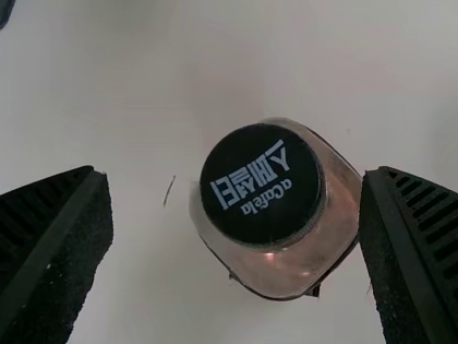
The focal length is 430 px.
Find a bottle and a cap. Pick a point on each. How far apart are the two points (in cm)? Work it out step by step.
Bottle: pixel (275, 205), depth ≈ 13.2 cm
Cap: pixel (262, 178), depth ≈ 13.5 cm
Offset in the image plane ≈ 0.9 cm
Depth offset = 13.5 - 13.2 = 0.3 cm
Straight-line distance = √(offset in the image plane² + depth offset²) = √(0.9² + 0.3²) = 0.9 cm
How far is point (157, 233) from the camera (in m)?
0.298
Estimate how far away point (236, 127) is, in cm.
31.1
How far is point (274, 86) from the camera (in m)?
0.315
